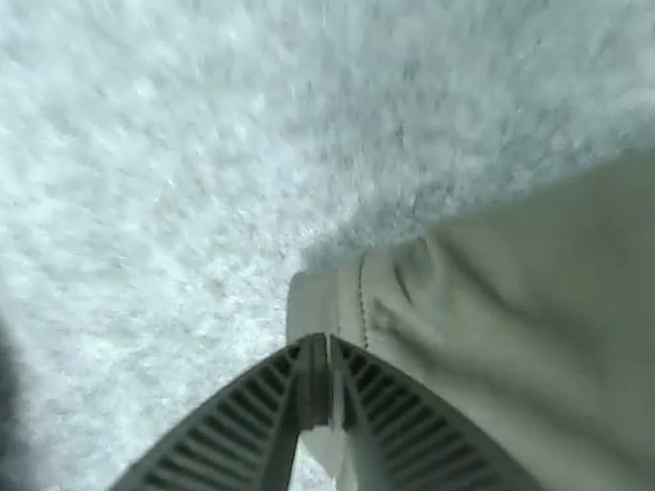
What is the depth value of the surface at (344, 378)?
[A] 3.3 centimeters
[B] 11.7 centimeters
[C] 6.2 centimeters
[B]
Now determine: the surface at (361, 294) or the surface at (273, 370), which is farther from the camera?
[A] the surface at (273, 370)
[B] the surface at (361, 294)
[B]
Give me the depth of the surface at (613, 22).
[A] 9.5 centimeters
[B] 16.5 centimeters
[B]
